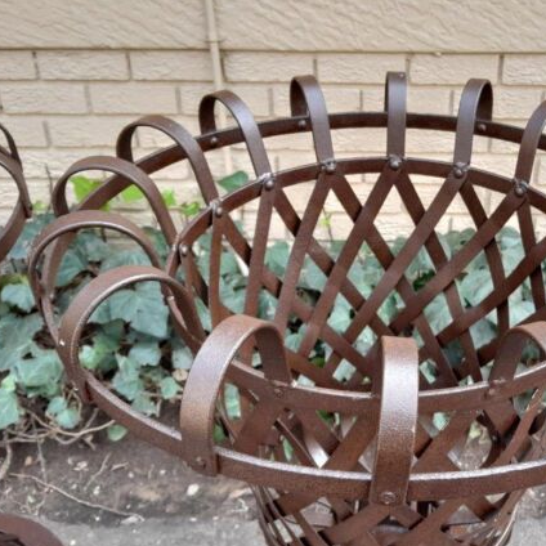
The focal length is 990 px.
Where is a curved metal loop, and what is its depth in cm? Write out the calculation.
Location: (394, 419)
Edges: (390, 505), (399, 336)
Span in the image = √((399 − 390)² + (505 − 336)²) = 169 px
Real span ≈ 12.4 cm
Distance = focal length × real span / span in the image = 990 × 12.4 / 169 = 72.6 cm
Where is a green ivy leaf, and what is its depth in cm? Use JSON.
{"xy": [8, 343], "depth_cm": 155.5}
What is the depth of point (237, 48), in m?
1.555
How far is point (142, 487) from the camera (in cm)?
158.0
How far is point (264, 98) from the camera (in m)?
1.608
